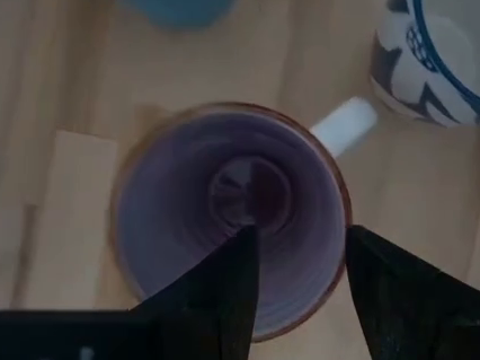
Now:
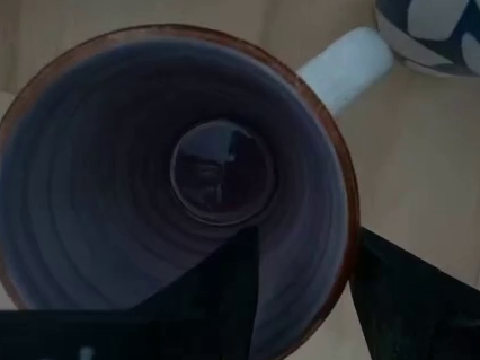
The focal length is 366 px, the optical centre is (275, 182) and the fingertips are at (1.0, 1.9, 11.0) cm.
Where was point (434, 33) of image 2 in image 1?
[409, 98]
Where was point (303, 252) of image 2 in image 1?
[313, 259]
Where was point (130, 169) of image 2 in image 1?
[187, 196]
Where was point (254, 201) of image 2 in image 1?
[277, 220]
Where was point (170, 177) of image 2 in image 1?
[209, 198]
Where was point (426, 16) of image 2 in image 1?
[402, 88]
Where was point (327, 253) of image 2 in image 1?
[330, 255]
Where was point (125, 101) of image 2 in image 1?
[194, 148]
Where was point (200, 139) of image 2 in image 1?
[233, 172]
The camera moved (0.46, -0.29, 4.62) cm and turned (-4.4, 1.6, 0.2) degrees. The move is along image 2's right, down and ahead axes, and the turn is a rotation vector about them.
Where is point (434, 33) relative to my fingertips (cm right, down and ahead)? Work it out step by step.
Match in image 1: (409, 98)
Lens distortion: small
Corrected for the turn = (409, 98) rotated by (4.4, -1.6, -0.2) degrees = (400, 68)
Disparity in y = 68 - 33 = 35 px
Pixels from centre = 68 - 182 = -114 px
Depth = (focal length × move down - pixels from centre × move ahead) / disparity = (366 × (-0.29) - (-114) × 4.62) / 35 = (-106.14 - (-526.68)) / 35 = 420.54 / 35 = 12.0 cm
Right of the camera = (x - centre x) × depth / focal length = (434 - 275) × 12.0 / 366 = 5.2 cm
Down from the camera = (y - centre y) × depth / focal length = (33 - 182) × 12.0 / 366 = -4.9 cm
Offset = (right, down, depth) - fingertips = (5.2, -4.9, 12.0) - (1.0, 1.9, 11.0) = (4.2, -6.8, 1.0) cm
Between the fingers? no
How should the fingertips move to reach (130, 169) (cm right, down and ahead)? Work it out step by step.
Match in image 1: (187, 196)
Lens distortion: small
Corrected for the turn = (187, 196) rotated by (4.4, -1.6, -0.2) degrees = (176, 168)
Disparity in x = 176 - 130 = 46 px
Pixels from centre = 176 - 275 = -99 px
Depth = (focal length × move right - pixels from centre × move ahead) / disparity = (366 × 0.46 - (-99) × 4.62) / 46 = (168.36 - (-457.38)) / 46 = 625.74 / 46 = 13.6 cm
Right of the camera = (x - centre x) × depth / focal length = (130 - 275) × 13.6 / 366 = -5.4 cm
Down from the camera = (y - centre y) × depth / focal length = (169 - 182) × 13.6 / 366 = -0.5 cm
Offset = (right, down, depth) - fingertips = (-5.4, -0.5, 13.6) - (1.0, 1.9, 11.0) = (-6.4, -2.4, 2.6) cm
Between the fingers? no
